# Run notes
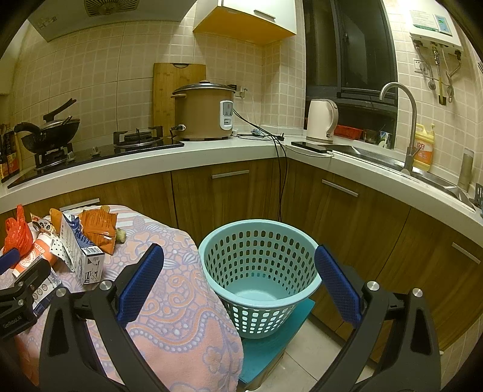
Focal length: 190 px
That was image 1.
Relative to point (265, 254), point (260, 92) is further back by 680 mm.
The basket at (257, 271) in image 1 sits 537 mm from the camera.
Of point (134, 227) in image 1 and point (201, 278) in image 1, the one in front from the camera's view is point (201, 278) in image 1.
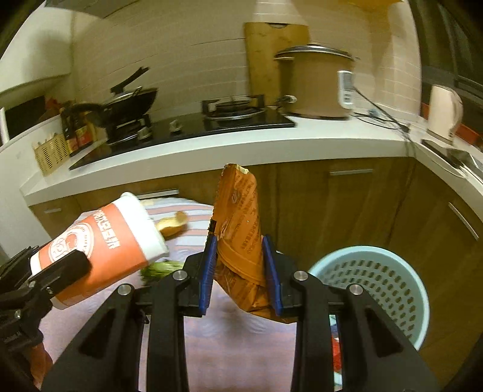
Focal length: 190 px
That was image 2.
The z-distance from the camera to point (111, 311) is 49 mm.
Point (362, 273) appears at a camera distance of 321 mm.
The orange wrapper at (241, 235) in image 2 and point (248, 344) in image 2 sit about 159 mm from each other.
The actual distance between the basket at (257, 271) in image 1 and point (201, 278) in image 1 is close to 318 mm.
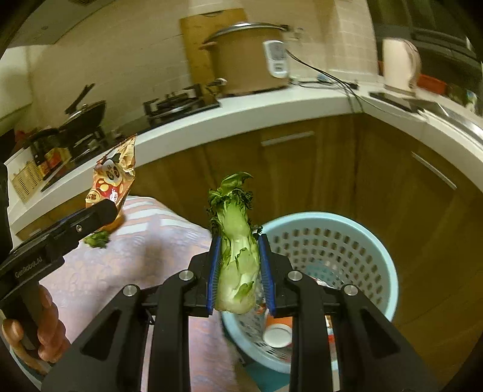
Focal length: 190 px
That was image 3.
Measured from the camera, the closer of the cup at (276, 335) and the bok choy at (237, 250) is the bok choy.
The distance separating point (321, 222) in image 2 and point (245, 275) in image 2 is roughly 473 mm.
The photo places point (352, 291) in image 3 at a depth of 61 mm.
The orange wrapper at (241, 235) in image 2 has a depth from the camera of 107 mm.
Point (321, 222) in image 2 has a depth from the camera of 511 mm.
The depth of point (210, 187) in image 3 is 468 mm.
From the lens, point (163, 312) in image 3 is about 54 mm away.
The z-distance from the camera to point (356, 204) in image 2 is 482 mm.
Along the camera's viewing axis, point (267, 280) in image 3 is 80 mm out.
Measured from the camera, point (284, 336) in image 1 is 405 mm away.
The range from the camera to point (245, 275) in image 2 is 101 mm.
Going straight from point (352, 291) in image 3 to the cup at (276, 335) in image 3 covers 285 mm.
